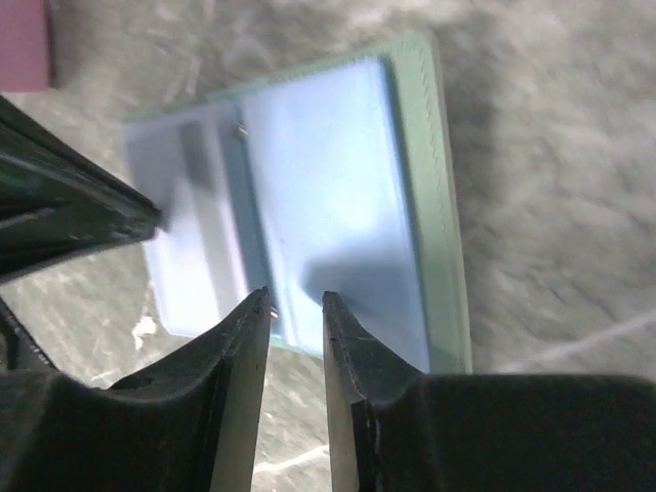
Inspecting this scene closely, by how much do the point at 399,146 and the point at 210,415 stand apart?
0.095 m

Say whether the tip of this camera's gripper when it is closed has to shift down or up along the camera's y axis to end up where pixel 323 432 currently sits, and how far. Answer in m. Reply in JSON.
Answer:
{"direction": "down", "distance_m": 0.060}

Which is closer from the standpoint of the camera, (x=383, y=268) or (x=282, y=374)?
(x=383, y=268)

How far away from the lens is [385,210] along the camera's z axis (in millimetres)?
137

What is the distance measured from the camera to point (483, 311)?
13.5 cm

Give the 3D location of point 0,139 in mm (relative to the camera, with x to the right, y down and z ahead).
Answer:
(-96, -31, 125)

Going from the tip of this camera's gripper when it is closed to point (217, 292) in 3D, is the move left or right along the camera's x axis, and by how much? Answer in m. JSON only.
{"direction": "left", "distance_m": 0.033}

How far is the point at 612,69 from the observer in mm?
103

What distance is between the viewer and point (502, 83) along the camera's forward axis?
116 millimetres

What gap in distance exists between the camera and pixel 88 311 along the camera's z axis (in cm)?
28.2

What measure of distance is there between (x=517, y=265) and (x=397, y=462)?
0.098 m

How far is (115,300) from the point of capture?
25.8 cm

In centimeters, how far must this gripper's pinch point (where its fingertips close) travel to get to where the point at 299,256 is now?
1.8

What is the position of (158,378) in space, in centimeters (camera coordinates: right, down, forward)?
(-2.9, 2.3, 7.4)

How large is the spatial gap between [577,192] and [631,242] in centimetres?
1.7

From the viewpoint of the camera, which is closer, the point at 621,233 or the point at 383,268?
the point at 621,233

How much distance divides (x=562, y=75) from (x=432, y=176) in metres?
0.040

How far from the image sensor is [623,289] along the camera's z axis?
11.3 centimetres

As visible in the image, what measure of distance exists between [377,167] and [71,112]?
0.187 metres

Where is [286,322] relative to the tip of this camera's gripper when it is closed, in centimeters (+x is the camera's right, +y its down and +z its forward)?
(-0.5, 1.1, 2.2)

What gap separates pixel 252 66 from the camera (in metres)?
0.158

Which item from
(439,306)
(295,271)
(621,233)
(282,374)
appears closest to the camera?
(621,233)

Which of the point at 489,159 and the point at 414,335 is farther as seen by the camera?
the point at 414,335

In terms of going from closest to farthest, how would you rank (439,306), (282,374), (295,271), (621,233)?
(621,233) → (439,306) → (295,271) → (282,374)

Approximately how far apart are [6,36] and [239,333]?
0.211 metres

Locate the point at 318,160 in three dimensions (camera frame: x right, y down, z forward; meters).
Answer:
(-0.003, -0.028, 0.147)

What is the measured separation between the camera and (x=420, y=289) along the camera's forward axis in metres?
0.139
